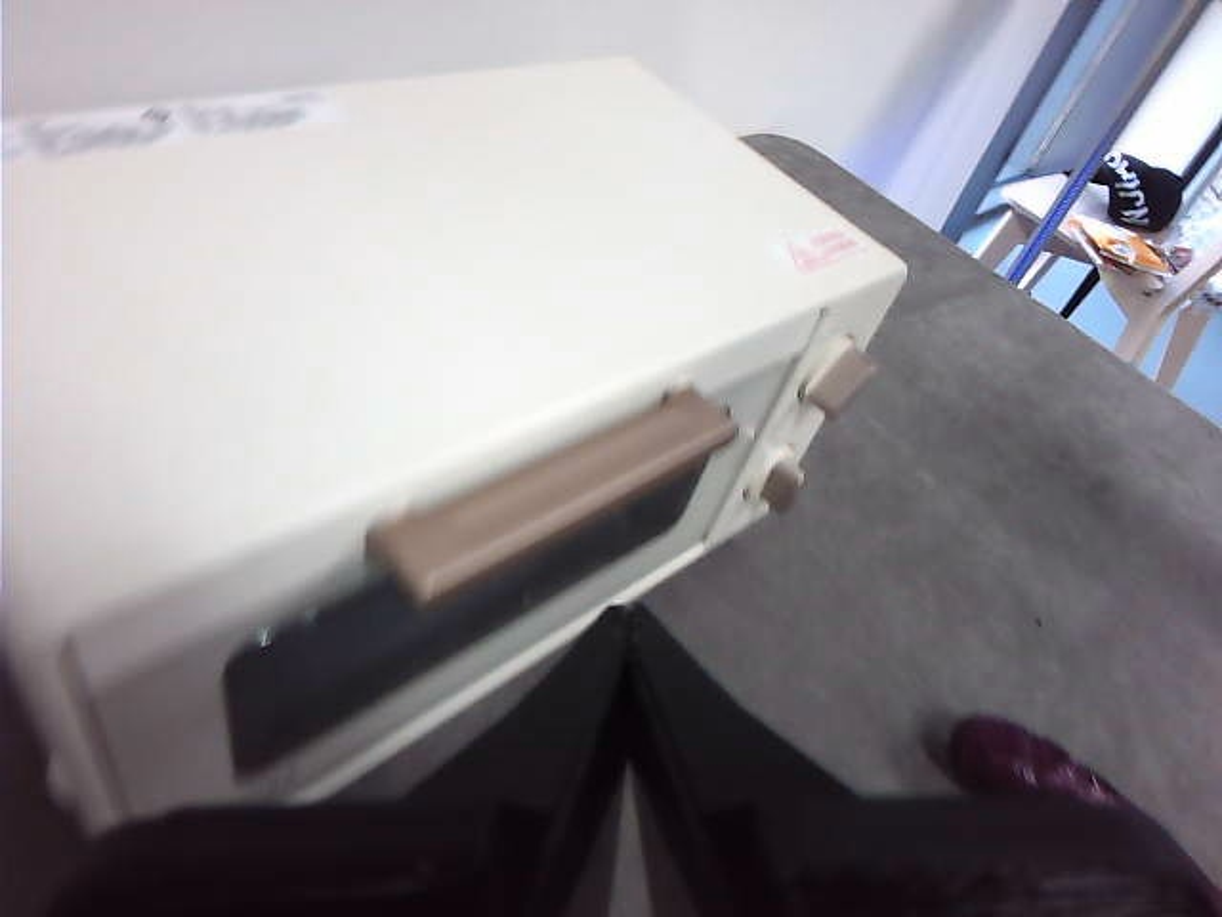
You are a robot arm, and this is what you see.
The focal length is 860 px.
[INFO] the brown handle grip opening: 0.025 meters
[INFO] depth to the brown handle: 0.243 meters
